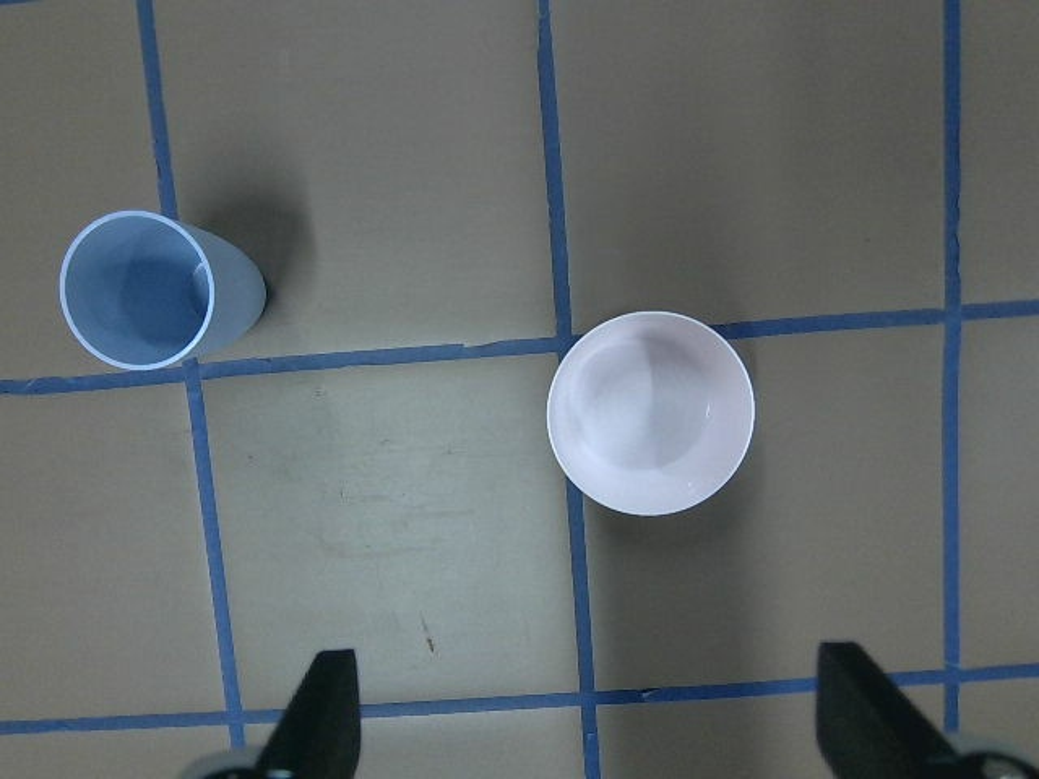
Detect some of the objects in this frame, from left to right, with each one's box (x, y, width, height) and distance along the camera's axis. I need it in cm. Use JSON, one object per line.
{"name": "blue cup", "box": [58, 211, 208, 159], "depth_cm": 43.4}
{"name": "white bowl", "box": [547, 312, 208, 204], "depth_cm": 47.7}

